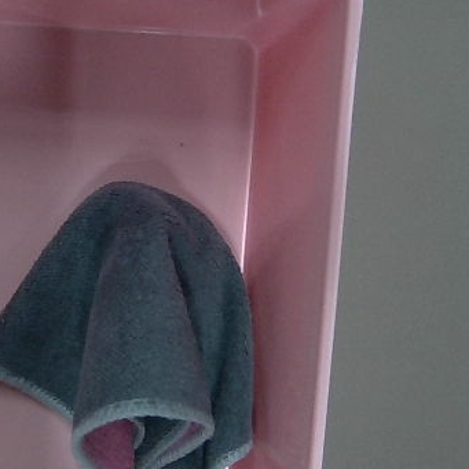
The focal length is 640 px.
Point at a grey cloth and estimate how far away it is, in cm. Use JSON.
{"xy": [125, 329], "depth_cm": 24.0}
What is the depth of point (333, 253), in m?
0.21
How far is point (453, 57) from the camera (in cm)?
30.8
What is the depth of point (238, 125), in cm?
30.5
